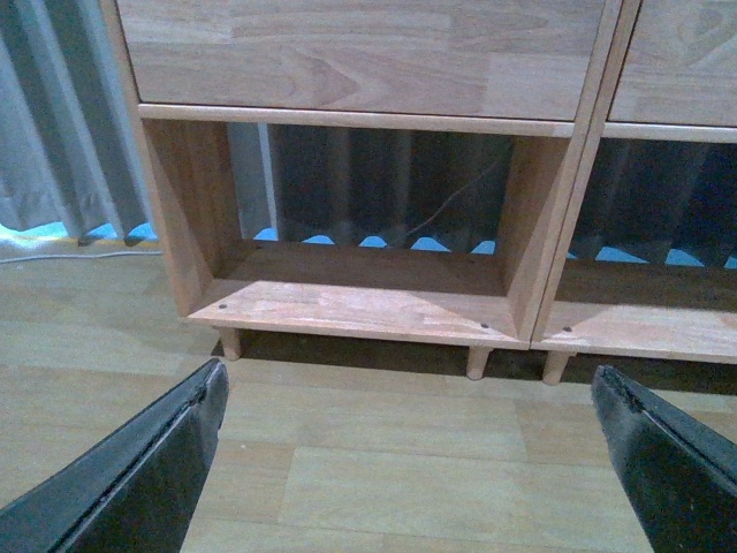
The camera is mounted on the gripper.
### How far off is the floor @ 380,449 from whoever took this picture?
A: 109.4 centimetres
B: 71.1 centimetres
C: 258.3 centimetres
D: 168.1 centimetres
B: 71.1 centimetres

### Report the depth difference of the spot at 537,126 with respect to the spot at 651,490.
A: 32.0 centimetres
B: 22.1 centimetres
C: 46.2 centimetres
C: 46.2 centimetres

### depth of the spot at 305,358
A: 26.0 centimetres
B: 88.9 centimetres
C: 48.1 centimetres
B: 88.9 centimetres

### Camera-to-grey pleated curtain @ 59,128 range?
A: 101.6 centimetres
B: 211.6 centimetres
A: 101.6 centimetres

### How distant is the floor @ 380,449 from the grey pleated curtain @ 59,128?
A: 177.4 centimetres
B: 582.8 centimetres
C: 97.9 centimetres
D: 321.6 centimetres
C: 97.9 centimetres

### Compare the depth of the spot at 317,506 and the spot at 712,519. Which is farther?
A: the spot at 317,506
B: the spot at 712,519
A: the spot at 317,506

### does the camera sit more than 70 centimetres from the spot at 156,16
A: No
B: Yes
A: No

